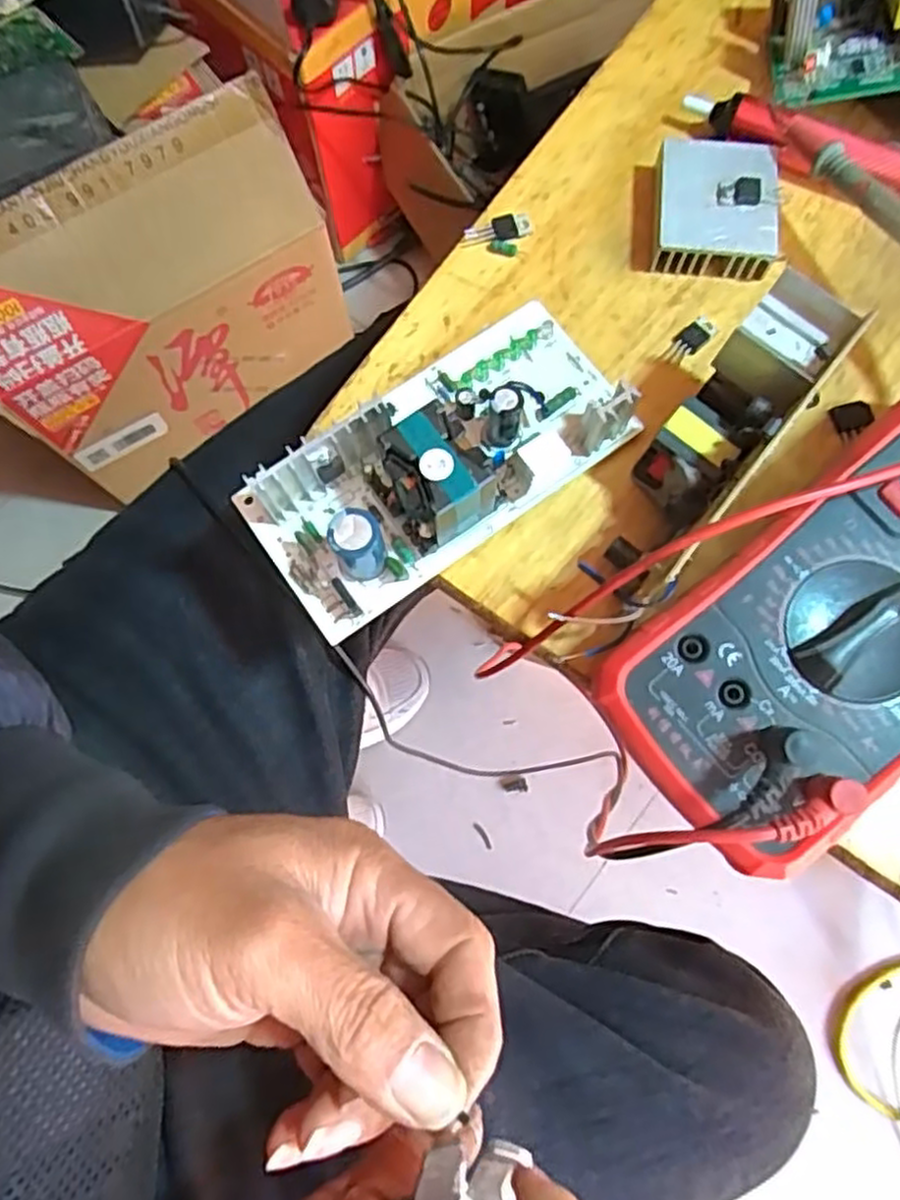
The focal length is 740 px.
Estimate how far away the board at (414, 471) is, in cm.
27.2
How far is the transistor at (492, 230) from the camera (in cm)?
31.8
